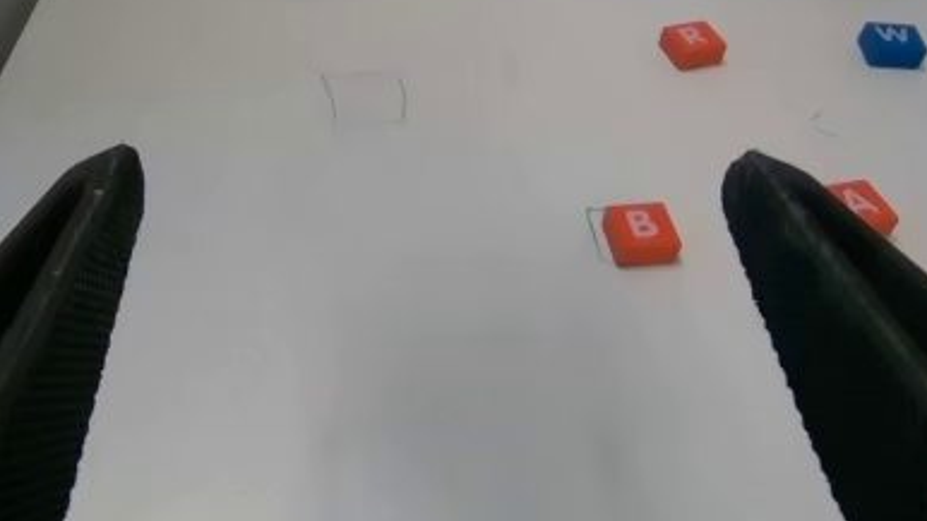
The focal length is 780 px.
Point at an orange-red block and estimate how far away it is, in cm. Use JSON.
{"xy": [695, 46], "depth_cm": 48.7}
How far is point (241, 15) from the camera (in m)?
0.55
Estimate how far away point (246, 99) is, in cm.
48.5
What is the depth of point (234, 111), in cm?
47.6
